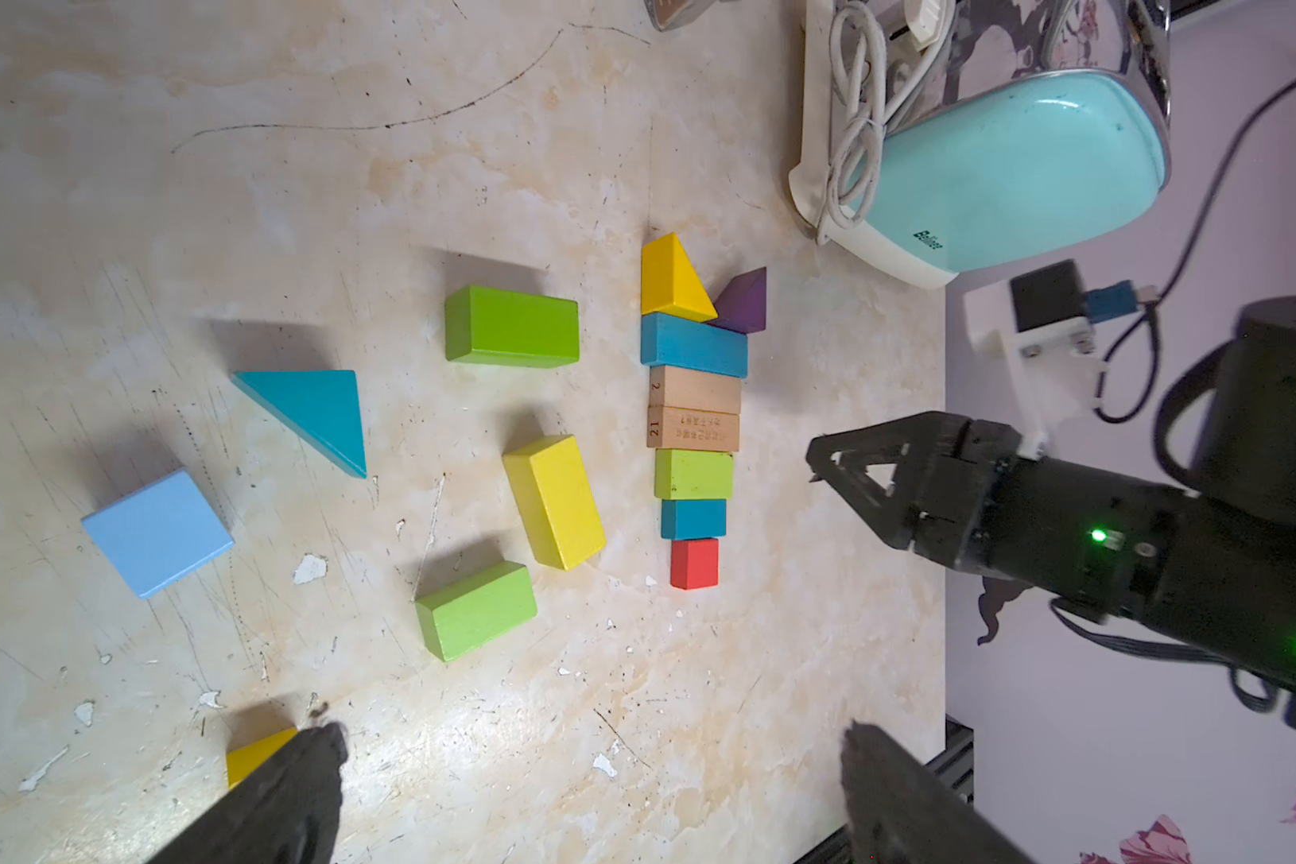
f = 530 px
Prompt: Of the dark green block at 499,326 or the red cube at 696,554, which would a right-moving sweep hit last?
Response: the red cube

Prompt: To push the red cube at 696,554 away from the dark green block at 499,326, should I put my hand on the left or right side of the red cube at 696,554, as seen from the camera?
Response: left

